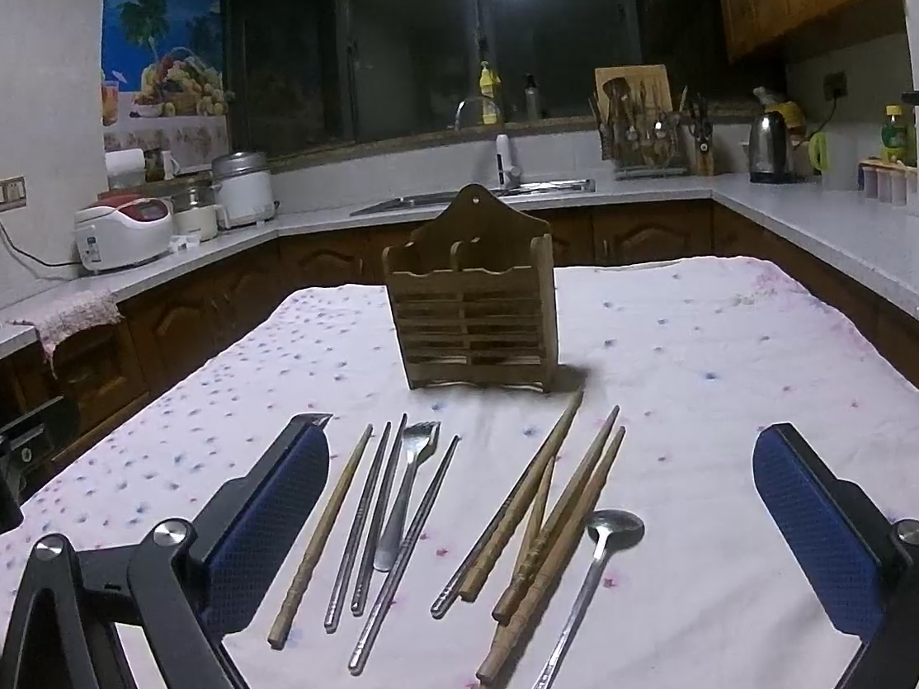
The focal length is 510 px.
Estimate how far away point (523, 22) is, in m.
1.92
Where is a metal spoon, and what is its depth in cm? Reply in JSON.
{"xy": [568, 619], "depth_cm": 20.2}
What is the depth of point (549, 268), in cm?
46.1
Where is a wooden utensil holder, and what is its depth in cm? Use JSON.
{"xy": [473, 302], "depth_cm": 43.4}
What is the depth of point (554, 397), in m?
0.43
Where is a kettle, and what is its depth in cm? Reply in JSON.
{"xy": [773, 145], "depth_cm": 135.7}
